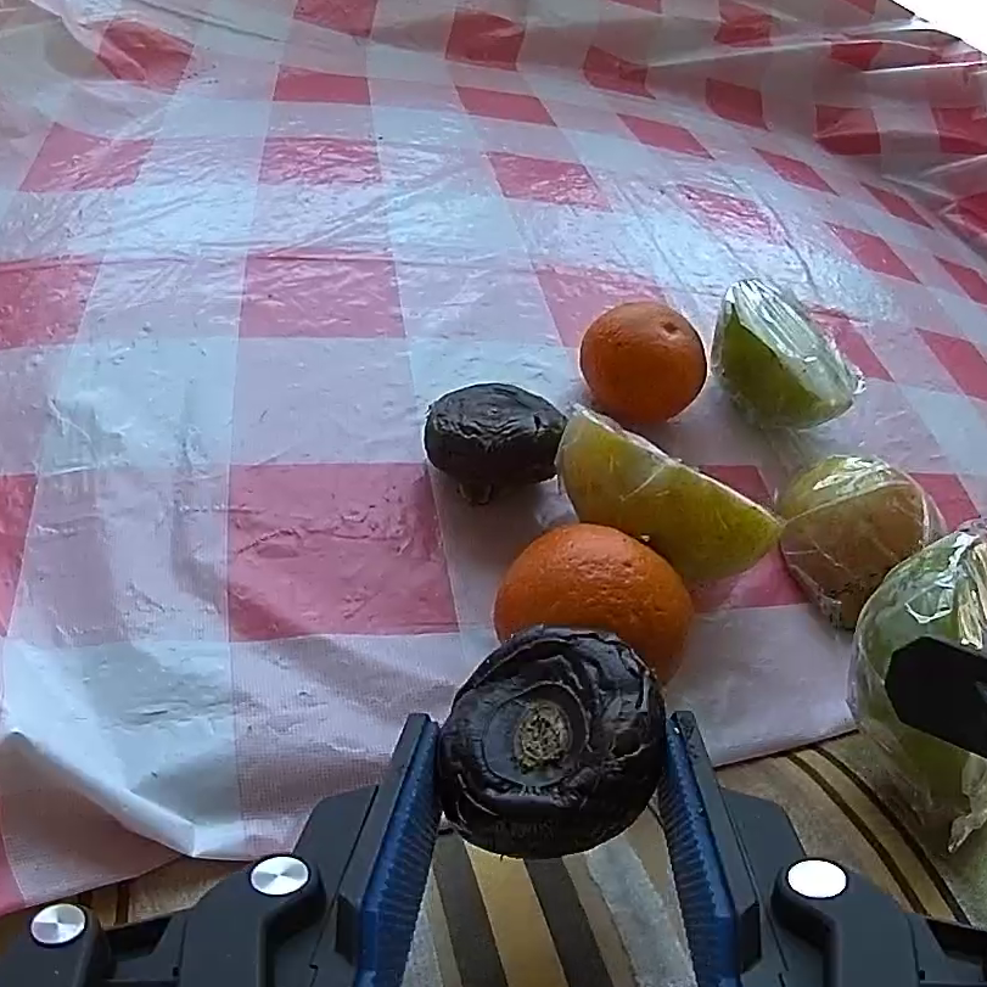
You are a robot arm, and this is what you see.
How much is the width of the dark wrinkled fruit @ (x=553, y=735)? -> approx. 3.4 cm
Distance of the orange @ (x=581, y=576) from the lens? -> approx. 15.2 cm
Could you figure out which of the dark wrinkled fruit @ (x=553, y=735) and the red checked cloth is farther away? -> the red checked cloth
